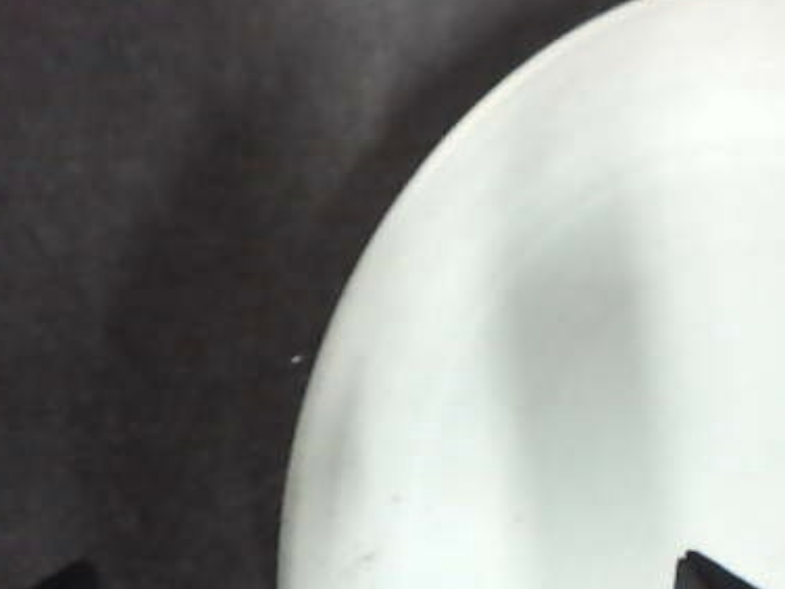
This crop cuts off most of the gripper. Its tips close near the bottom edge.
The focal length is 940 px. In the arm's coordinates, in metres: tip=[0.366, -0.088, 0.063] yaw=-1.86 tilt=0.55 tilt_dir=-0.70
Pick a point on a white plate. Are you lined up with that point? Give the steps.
White plate: pixel (688, 377)
Spot straight below the gripper: (362, 570)
Gap right in the picture ≈ 0.064 m
Gap up in the picture ≈ 0.033 m
Picture right, in the arm's axes = (cos(yaw), sin(yaw)) = (cos(-1.86), sin(-1.86)) = (-0.285, -0.958)
Picture up, in the arm's axes = (-sin(yaw), cos(yaw)) = (0.958, -0.285)
Move = gap right × picture right + gap up × picture up = 0.064 × (-0.285, -0.958) + 0.033 × (0.958, -0.285) = (0.013, -0.071) m
Target = tip + move = (0.366, -0.088) + (0.013, -0.071) = (0.379, -0.159) m
Distance to move = √(0.013² + (-0.071)²) = 0.072 m
Lined up (within 0.02 m)? 0.072 ≥ 0.02, so no
